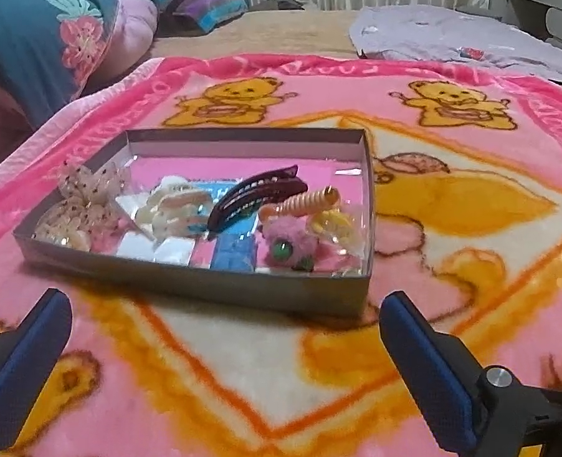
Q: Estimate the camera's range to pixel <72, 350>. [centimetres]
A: 23.0
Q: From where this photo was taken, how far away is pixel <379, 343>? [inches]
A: 9.4
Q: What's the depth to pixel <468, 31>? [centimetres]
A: 105.5
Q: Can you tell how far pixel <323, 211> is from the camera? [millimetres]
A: 292
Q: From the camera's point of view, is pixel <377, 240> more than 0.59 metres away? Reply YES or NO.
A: NO
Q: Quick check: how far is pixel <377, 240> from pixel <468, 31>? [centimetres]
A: 113.2
